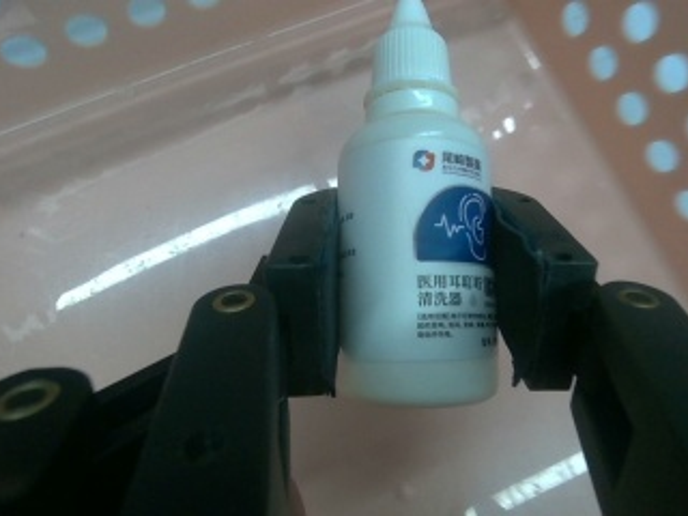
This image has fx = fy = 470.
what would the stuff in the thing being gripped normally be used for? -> it's normally used for cleaning ears.
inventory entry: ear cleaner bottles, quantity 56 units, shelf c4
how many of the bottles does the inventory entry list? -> 56 units
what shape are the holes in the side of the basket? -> round or oval
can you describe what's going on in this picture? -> a black two-jaw gripper is holding a small white plastic bottle with a pointed cap and a blue ear picture on its label. below it is a shiny, pinkish surface with bright streaks of reflected light, and there are pinkish-orange sides with holes in them near the top.
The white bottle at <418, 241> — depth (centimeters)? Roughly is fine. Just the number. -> 8
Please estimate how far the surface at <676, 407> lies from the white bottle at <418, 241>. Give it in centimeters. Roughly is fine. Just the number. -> 5
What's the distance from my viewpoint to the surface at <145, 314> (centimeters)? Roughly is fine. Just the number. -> 13
